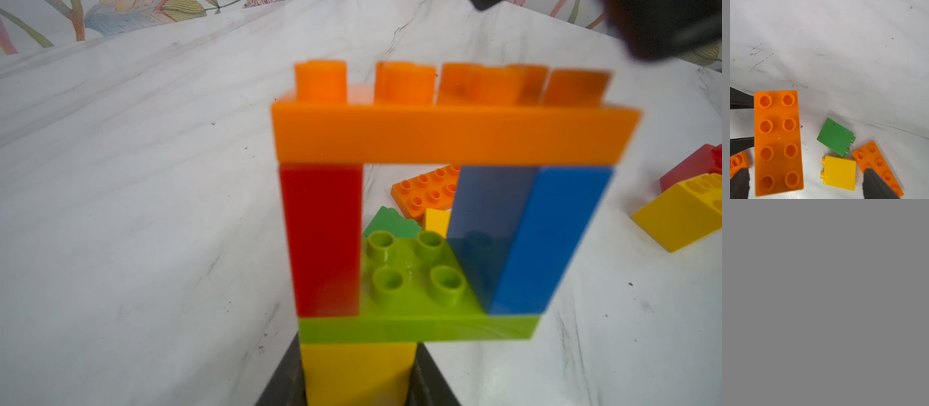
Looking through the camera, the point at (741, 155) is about 0.23 meters away.
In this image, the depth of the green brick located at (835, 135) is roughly 0.22 meters.
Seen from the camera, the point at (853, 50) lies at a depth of 0.25 meters.
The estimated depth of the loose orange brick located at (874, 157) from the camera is 0.22 meters.
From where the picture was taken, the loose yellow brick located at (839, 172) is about 0.21 meters away.
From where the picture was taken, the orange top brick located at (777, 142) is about 0.11 meters away.
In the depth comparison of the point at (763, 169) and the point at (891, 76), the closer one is the point at (763, 169).
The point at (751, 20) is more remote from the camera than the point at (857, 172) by 0.04 meters.
